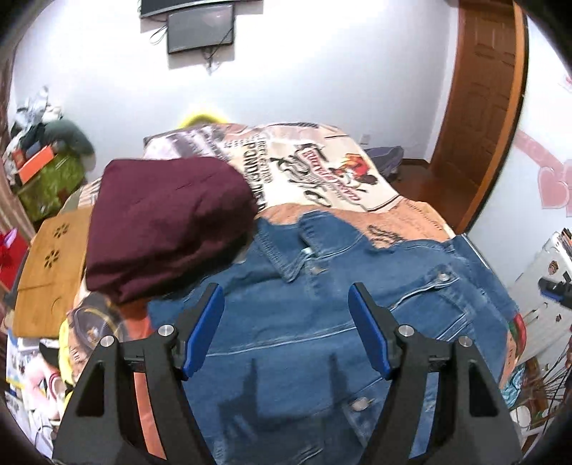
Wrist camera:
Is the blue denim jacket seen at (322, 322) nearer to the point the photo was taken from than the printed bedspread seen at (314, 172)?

yes

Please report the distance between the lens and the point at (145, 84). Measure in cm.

89.4 centimeters

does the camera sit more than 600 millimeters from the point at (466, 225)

yes

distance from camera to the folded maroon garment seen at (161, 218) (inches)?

9.1 inches

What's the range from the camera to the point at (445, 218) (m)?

1.331 meters

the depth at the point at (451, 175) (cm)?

154.3 centimeters

